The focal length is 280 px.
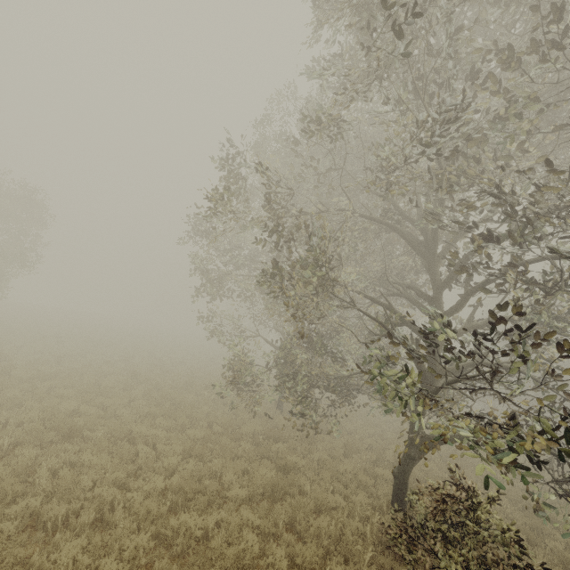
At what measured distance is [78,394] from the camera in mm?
11898

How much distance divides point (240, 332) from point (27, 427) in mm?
10763

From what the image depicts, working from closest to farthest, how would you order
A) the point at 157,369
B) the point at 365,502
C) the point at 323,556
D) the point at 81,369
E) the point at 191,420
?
the point at 323,556 < the point at 365,502 < the point at 191,420 < the point at 81,369 < the point at 157,369

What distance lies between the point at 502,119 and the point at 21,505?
11806 mm

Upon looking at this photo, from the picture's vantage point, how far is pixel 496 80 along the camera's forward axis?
5.19 meters

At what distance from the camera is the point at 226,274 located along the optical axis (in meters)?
15.4

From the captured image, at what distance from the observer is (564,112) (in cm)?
866

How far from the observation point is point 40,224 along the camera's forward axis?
913 inches

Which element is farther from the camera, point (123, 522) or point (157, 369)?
point (157, 369)

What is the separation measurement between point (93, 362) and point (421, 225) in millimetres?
19484

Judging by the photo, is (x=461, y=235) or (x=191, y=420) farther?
(x=191, y=420)

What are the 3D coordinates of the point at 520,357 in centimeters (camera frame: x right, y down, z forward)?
(311, 96, 376)

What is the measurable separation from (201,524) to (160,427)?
18.2 feet

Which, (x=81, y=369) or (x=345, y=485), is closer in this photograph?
(x=345, y=485)

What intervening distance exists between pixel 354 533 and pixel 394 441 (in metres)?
8.25

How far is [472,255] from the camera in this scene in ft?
25.8

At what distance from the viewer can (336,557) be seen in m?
6.30

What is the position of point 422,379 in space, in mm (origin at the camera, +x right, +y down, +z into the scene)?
(4013, 2767, 8312)

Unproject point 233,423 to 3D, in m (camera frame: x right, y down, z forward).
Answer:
(-2.31, 6.24, 12.84)

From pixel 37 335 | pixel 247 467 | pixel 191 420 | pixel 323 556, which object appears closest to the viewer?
pixel 323 556

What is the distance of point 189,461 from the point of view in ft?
28.8

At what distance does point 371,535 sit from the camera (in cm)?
680
